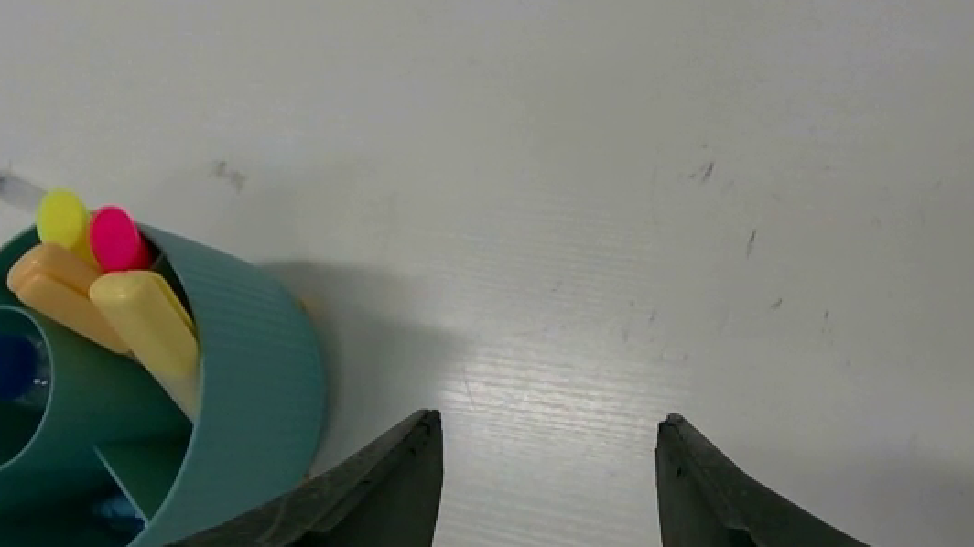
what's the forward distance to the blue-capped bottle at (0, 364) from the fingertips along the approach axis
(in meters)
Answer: 0.069 meters.
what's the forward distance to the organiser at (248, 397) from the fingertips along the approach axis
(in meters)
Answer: 0.082 meters.
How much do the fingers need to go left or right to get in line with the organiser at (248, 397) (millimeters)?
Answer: Left by 124 millimeters.
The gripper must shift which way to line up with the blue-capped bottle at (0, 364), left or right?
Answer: Left.
